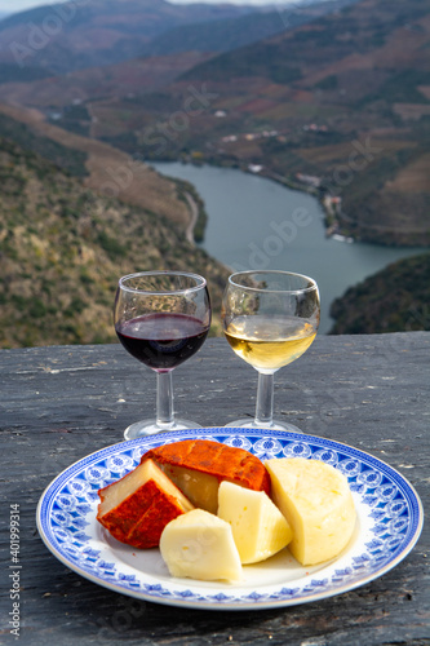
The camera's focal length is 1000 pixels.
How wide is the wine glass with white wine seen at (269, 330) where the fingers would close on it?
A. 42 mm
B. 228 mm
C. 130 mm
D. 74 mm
D
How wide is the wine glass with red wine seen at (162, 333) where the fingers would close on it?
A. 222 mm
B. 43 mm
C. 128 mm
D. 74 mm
D
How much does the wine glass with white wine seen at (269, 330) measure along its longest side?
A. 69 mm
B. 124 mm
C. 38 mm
B
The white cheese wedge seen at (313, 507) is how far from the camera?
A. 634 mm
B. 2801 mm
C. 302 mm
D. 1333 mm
A
